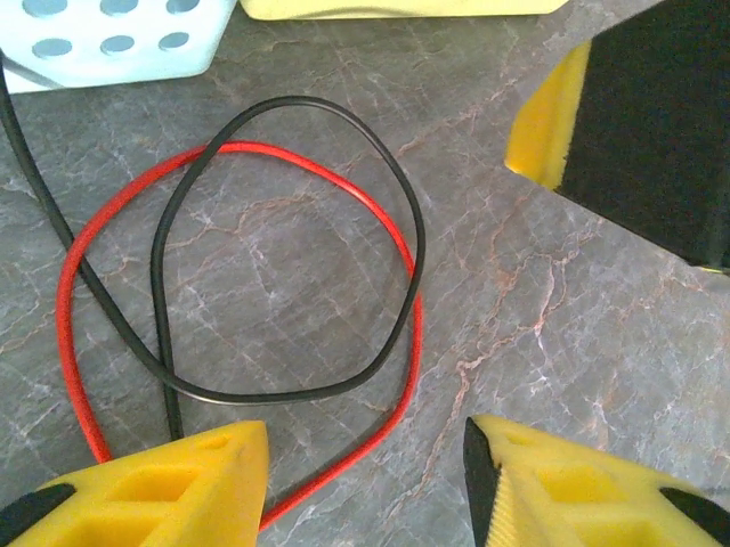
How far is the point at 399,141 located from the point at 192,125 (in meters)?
0.082

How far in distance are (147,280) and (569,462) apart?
113mm

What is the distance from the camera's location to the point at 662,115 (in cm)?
9.0

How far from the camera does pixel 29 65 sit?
0.102 m

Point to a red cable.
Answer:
(66, 329)

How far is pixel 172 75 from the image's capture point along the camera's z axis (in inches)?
5.07

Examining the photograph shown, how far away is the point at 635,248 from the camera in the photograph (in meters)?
0.252

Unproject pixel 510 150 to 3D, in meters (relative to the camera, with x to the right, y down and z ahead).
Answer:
(0.045, -0.037, 0.133)

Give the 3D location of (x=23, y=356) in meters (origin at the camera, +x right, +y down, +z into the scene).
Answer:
(-0.084, 0.020, 0.110)

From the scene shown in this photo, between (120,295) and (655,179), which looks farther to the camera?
(120,295)

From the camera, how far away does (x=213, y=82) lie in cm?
15.1

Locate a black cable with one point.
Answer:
(408, 227)

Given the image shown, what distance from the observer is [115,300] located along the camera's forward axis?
0.123 m

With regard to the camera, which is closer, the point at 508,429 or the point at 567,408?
the point at 508,429

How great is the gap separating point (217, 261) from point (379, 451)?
82 millimetres

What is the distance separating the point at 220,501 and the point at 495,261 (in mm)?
157

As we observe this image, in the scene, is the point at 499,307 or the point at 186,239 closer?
the point at 186,239

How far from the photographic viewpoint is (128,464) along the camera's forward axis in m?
0.072

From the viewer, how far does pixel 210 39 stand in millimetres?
119
